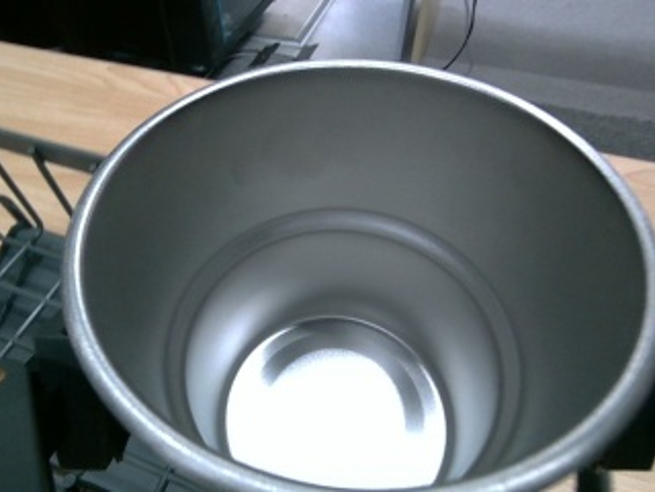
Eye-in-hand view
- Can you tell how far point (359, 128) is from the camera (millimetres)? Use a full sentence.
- Point (359, 128) has a depth from the camera of 79 mm.
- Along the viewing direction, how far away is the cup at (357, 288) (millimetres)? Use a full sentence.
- The depth of the cup at (357, 288) is 98 mm.
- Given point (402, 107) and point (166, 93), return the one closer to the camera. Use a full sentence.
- Between point (402, 107) and point (166, 93), the one that comes first in depth is point (402, 107).
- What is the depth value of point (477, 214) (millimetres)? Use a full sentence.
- Relative to the camera, point (477, 214) sits at a depth of 79 mm.
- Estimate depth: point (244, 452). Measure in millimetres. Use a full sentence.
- The distance between the lens and point (244, 452) is 92 mm.
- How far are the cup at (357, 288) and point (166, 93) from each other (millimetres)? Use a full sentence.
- Measured point to point, the cup at (357, 288) and point (166, 93) are 310 mm apart.
